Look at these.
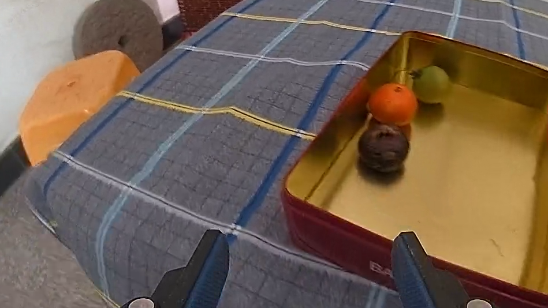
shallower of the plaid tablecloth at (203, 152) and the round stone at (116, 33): the plaid tablecloth
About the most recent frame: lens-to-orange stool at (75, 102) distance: 67.2 cm
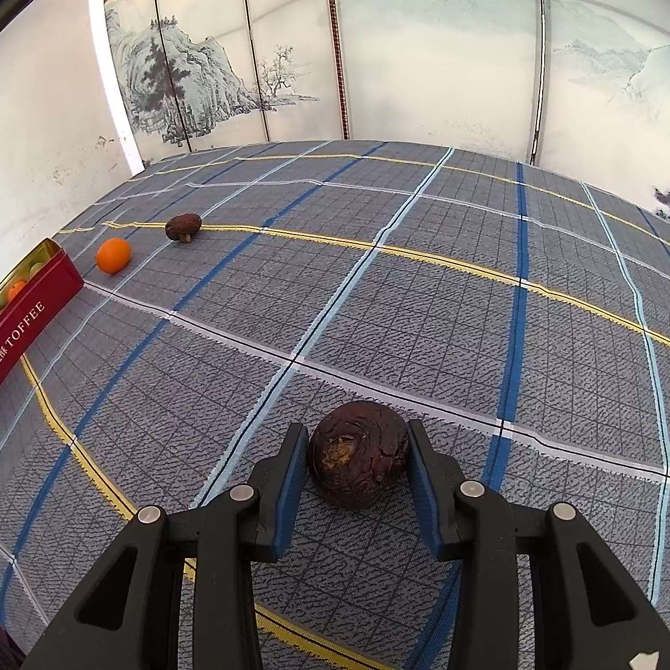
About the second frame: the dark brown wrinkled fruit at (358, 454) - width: 3.9 cm
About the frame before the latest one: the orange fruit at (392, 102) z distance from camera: 28.4 cm
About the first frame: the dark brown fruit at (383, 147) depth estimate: 25.7 cm
